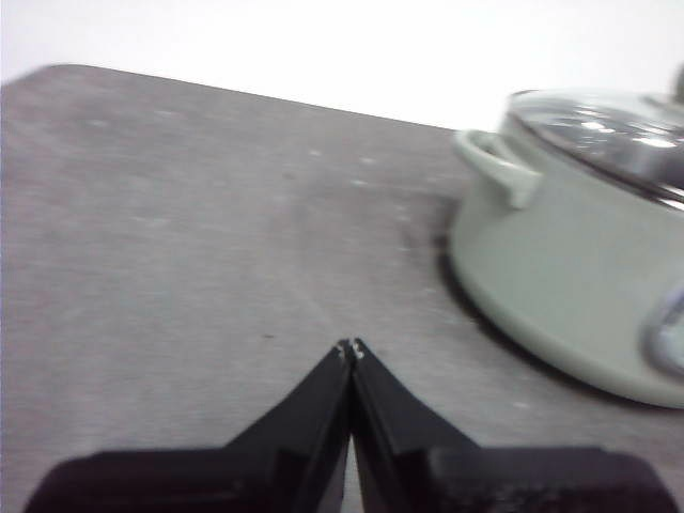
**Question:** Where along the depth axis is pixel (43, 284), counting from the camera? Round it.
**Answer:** 31 centimetres from the camera.

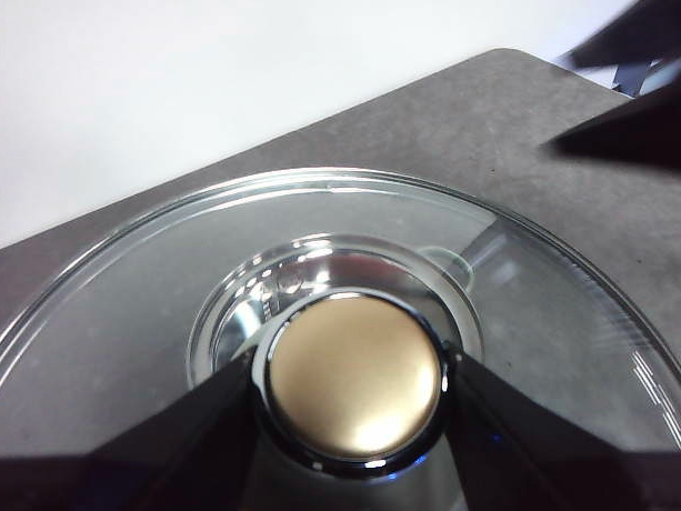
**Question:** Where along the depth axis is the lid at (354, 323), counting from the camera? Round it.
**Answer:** 11 centimetres from the camera.

